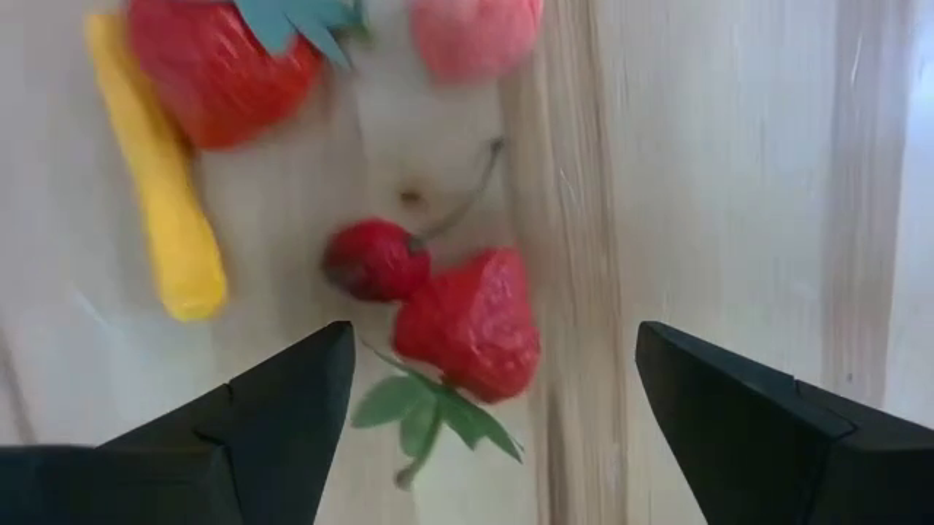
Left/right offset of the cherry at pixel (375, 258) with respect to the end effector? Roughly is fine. The arm's lateral step to align the jaws with the cherry at pixel (375, 258) is 3 centimetres left.
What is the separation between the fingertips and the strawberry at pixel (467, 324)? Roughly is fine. The separation between the fingertips and the strawberry at pixel (467, 324) measures 2 centimetres.
